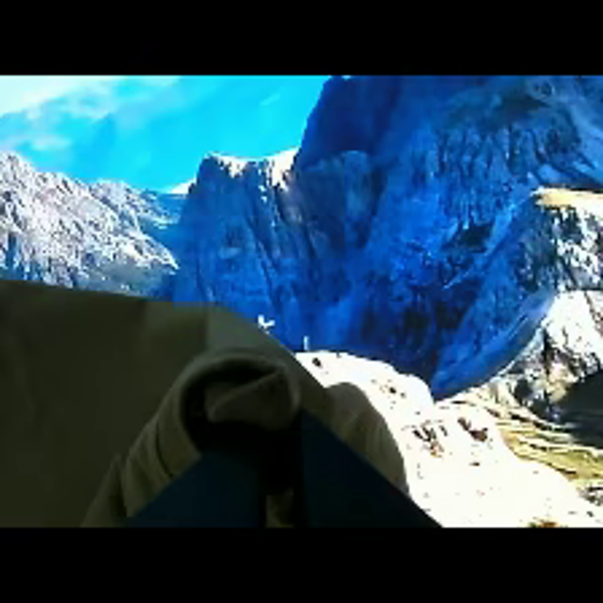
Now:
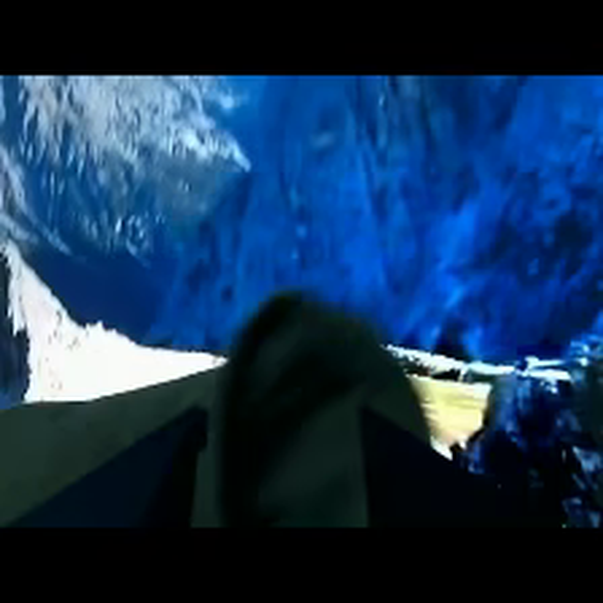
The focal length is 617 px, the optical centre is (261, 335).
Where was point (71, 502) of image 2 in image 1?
on the gripper
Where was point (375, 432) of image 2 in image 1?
on the gripper
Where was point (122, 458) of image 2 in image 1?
on the gripper
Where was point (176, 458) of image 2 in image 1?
on the gripper
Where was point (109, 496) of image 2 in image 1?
on the gripper
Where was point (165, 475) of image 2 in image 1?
on the gripper
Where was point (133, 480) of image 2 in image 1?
on the gripper
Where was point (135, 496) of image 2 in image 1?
on the gripper
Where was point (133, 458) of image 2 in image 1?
on the gripper
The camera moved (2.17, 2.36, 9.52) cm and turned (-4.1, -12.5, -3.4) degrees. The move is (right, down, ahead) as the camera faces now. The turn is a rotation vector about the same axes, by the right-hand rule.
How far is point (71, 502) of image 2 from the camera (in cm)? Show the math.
Same point in image 1: it moves with the camera, so can't triangulate
Depth ≈ 11.0 cm
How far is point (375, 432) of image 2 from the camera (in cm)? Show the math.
Same point in image 1: it moves with the camera, so can't triangulate
Depth ≈ 14.7 cm
